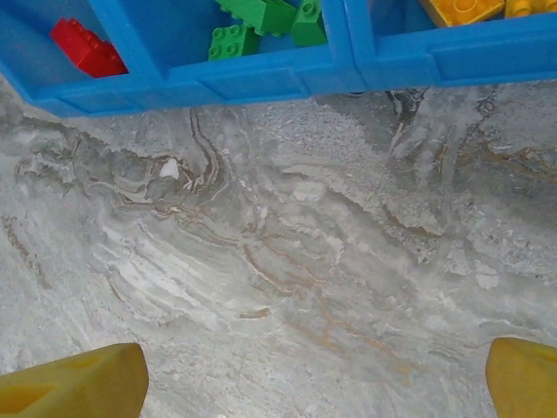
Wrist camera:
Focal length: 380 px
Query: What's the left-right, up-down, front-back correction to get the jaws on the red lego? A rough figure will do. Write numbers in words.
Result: Eighteen centimetres to the left, six centimetres up and twenty-six centimetres forward
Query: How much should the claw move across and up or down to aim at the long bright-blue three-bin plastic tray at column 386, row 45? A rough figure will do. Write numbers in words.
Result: Four centimetres to the right and seven centimetres up
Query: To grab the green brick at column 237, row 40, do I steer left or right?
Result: Left
